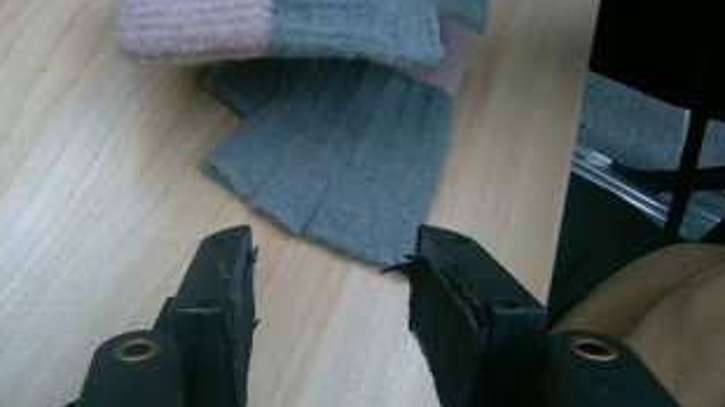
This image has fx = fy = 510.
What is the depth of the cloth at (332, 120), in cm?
22.9
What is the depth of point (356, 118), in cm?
22.8
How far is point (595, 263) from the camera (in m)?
0.328
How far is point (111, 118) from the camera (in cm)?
20.8
